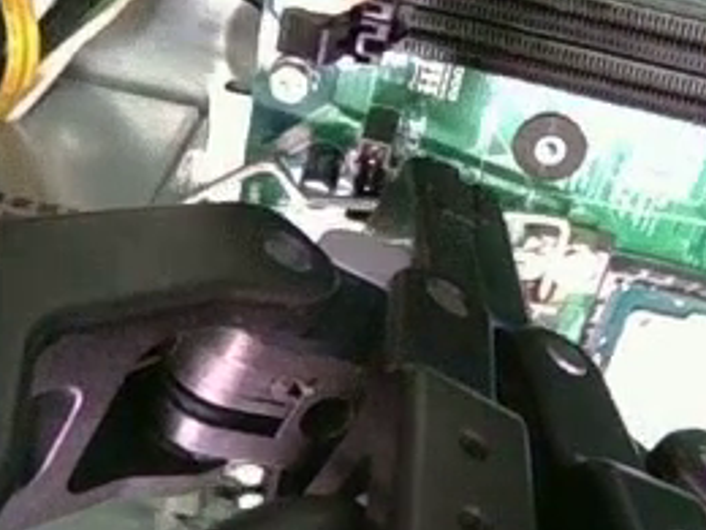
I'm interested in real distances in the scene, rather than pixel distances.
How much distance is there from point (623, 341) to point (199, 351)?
0.102m

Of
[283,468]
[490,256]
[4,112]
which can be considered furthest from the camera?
[4,112]

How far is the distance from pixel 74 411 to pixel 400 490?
0.110 ft

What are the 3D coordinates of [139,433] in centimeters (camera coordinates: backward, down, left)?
(-11.2, 1.8, 2.2)

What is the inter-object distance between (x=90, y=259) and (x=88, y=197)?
0.241 ft

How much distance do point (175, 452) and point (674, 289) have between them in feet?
0.340

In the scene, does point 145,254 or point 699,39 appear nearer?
point 145,254

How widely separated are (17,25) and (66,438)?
2.69 inches

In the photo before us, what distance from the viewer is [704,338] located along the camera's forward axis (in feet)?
0.610

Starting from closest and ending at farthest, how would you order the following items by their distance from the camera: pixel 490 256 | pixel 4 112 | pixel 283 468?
pixel 283 468, pixel 490 256, pixel 4 112

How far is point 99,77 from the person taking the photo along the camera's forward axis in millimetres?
192

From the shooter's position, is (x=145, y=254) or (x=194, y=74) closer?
(x=145, y=254)

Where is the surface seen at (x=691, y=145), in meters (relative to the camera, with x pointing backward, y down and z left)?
(-0.173, -0.019, -0.054)

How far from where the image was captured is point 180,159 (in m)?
0.182

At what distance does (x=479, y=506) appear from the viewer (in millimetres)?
85

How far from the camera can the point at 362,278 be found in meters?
0.125

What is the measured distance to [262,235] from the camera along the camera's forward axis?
4.49 inches

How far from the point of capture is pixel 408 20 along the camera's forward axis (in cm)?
16.2

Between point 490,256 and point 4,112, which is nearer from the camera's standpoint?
point 490,256

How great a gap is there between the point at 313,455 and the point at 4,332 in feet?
0.147

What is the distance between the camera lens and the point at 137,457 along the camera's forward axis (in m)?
0.110

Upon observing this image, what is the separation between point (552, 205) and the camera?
0.183 m

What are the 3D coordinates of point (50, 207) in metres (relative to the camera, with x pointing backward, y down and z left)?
(-0.162, -0.008, 0.046)
